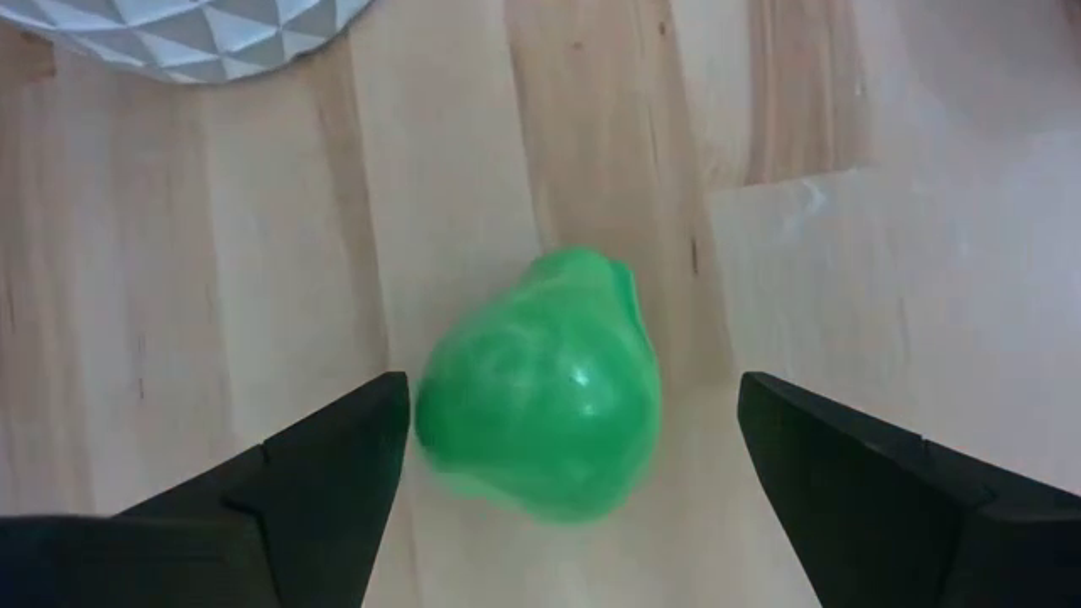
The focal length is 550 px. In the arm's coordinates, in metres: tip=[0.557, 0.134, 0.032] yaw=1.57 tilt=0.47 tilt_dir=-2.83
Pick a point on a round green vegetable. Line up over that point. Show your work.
Round green vegetable: pixel (537, 399)
Where the gripper would land: (591, 396)
Offset right in the picture ≈ -0.008 m
Offset up in the picture ≈ 0.001 m
Picture right, in the arm's axes = (cos(yaw), sin(yaw)) = (cos(1.57), sin(1.57)) = (0.001, 1.000)
Picture up, in the arm's axes = (-sin(yaw), cos(yaw)) = (-1.000, 0.001)
Move = offset right × picture right + offset up × picture up = -0.008 × (0.001, 1.000) + 0.001 × (-1.000, 0.001) = (-0.001, -0.008) m
Goal = tip + move = (0.557, 0.134) + (-0.001, -0.008) = (0.556, 0.126) m
Length of the move = √((-0.001)² + (-0.008)²) = 0.008 m
Lined up to begin with (within 0.02 m)? 0.008 < 0.02, so yes
